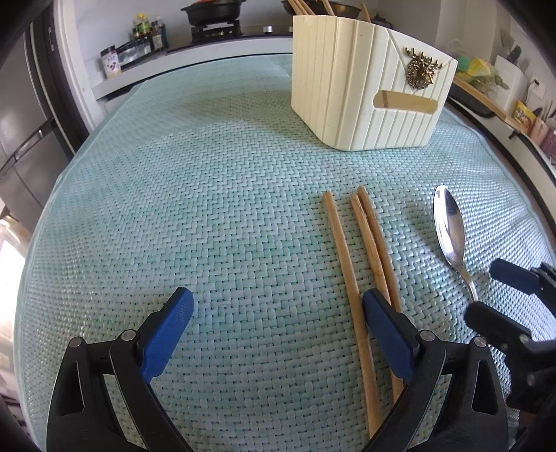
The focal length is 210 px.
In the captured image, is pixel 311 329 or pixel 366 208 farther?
pixel 366 208

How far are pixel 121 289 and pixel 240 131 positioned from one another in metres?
0.185

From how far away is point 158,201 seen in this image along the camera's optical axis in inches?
6.11

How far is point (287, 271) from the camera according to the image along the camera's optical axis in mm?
123

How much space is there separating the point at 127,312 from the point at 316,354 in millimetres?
116

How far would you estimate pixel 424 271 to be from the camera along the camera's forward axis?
118mm

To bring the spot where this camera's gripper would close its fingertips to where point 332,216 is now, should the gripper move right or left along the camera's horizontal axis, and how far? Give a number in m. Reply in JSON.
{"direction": "right", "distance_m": 0.038}

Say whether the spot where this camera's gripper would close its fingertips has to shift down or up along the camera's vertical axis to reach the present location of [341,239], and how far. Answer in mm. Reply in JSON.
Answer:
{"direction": "up", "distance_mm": 29}

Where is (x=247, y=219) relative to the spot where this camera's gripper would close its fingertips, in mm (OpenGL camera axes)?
(-19, 42, -13)

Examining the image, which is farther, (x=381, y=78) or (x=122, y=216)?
(x=122, y=216)

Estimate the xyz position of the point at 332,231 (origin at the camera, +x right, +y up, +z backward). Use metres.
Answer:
(0.037, 0.000, -0.138)

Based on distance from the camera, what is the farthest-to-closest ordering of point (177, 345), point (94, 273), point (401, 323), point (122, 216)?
1. point (122, 216)
2. point (94, 273)
3. point (177, 345)
4. point (401, 323)

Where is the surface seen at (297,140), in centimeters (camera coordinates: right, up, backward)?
(2.1, 8.7, -19.7)

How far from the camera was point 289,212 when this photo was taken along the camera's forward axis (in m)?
0.147

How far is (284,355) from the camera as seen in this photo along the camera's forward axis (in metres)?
0.096

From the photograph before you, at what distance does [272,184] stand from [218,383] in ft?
0.455

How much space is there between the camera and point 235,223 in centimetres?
14.2

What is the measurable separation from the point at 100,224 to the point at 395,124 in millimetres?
289

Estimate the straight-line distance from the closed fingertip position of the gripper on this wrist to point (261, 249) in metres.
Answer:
0.025

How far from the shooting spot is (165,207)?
15.1cm

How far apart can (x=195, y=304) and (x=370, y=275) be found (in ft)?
0.342

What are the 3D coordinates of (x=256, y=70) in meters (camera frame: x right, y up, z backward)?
(-0.041, 0.332, -0.356)

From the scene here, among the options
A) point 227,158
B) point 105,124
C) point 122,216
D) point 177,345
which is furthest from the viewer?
point 105,124

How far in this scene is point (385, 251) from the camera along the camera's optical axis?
125 millimetres

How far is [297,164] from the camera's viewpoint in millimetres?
175

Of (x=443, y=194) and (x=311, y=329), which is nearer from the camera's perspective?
(x=311, y=329)

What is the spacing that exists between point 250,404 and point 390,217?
0.150 metres
